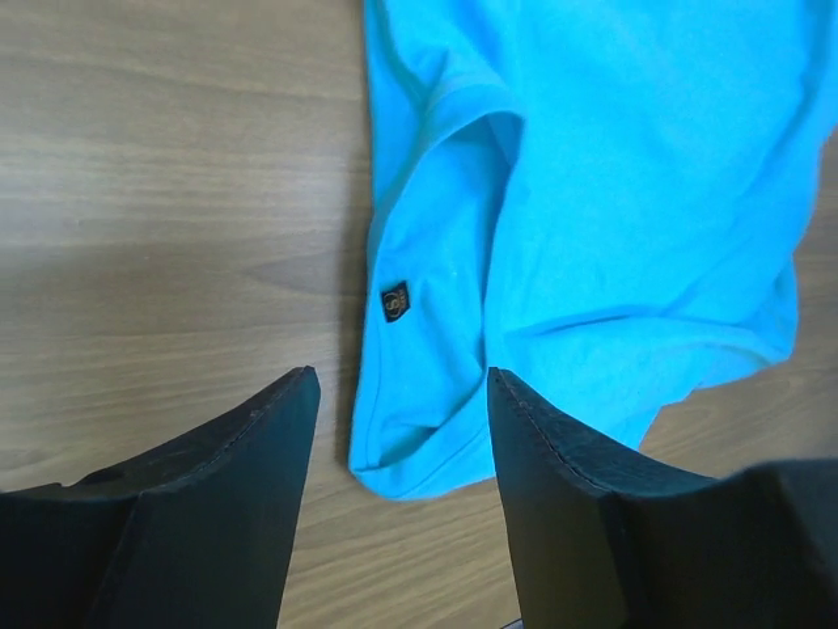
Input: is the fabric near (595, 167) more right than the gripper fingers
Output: yes
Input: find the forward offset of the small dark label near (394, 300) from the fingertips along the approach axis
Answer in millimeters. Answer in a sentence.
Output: The gripper's remaining advance to be level with the small dark label near (394, 300) is 92 millimeters.
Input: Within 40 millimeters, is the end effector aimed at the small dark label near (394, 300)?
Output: no
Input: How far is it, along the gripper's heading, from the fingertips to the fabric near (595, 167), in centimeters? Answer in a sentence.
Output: Looking down the gripper's axis, the fingertips are behind the fabric near (595, 167) by 20.4 centimeters.
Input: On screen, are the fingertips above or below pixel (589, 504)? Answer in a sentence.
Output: The fingertips appear above pixel (589, 504) in the camera image.
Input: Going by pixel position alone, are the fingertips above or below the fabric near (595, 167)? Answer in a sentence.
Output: The fingertips appear below the fabric near (595, 167) in the shot.
